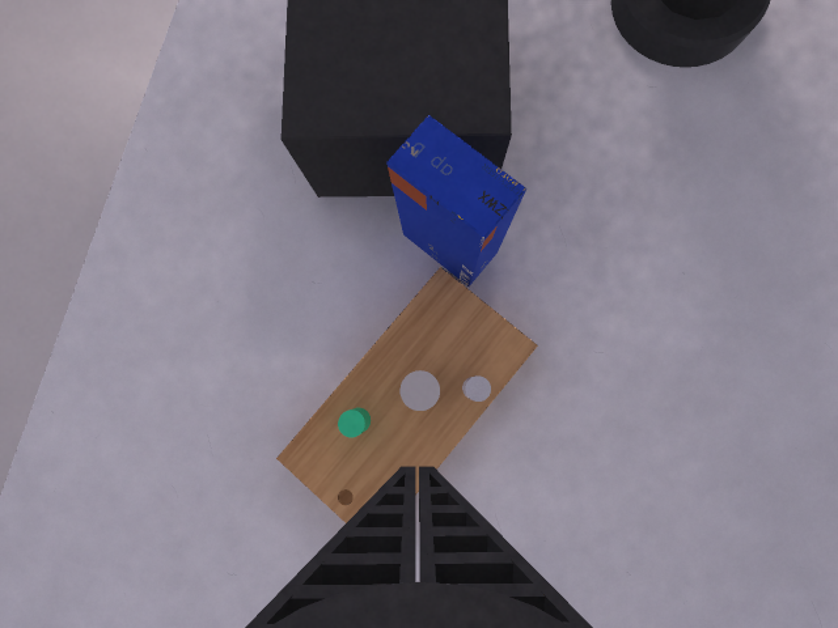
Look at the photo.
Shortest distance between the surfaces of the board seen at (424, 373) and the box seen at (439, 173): 0.4 centimeters
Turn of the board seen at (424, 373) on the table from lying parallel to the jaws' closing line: 49°
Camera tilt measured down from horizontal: 81°
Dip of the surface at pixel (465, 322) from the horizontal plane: 0°
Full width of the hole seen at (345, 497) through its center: 0.8 centimeters
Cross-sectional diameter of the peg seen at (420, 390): 2.1 centimeters
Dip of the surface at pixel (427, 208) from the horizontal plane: 90°
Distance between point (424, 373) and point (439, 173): 10.5 centimeters
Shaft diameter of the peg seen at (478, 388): 1.2 centimeters
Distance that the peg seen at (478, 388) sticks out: 2.9 centimeters
